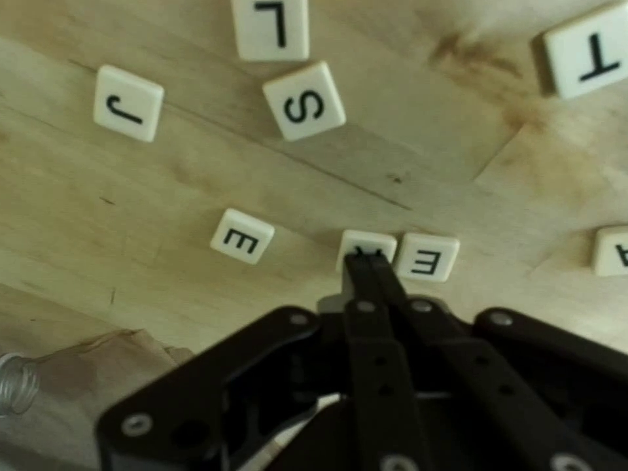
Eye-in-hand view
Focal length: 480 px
The distance between the lens and point (40, 447) is twenty-nine centimetres.
The direct distance between point (570, 241) and the square cream plastic-looking letter tile at (367, 241) works out to seven centimetres.
The estimated distance from point (493, 173) to point (40, 447) is thirty-one centimetres.
Along the camera's viewing axis, the square cream plastic-looking letter tile at (367, 241) is seventeen centimetres out.
Looking through the camera, point (570, 241) is about seventeen centimetres away.
Compared with point (91, 38), point (189, 328) is farther from the lens by eight centimetres.
